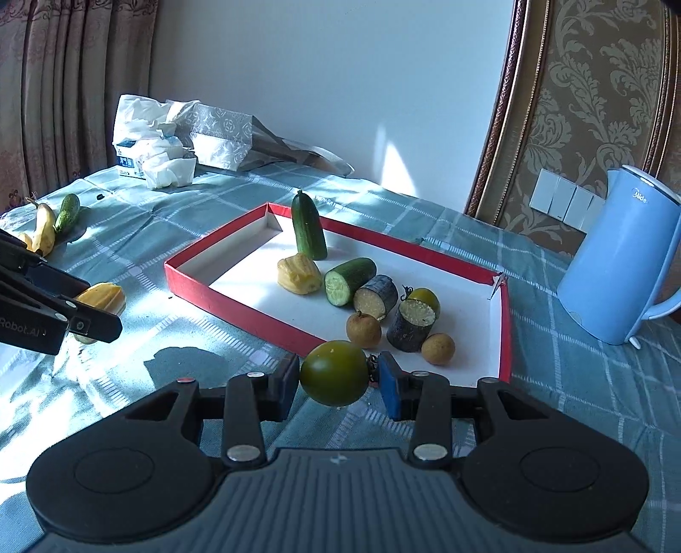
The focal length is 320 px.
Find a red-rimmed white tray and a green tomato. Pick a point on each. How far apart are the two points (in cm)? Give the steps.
Red-rimmed white tray: pixel (225, 273), depth ≈ 32.2 cm
Green tomato: pixel (334, 373), depth ≈ 13.0 cm
Difference in the image plane ≈ 12.5 cm
Depth difference = 32.2 - 13.0 = 19.2 cm
Total distance = √(difference in the image plane² + depth difference²) = √(12.5² + 19.2²) = 22.9 cm
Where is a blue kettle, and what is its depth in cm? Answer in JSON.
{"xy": [608, 289], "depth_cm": 31.0}
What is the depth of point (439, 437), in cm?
6.1
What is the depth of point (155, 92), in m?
0.964
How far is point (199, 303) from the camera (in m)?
0.270
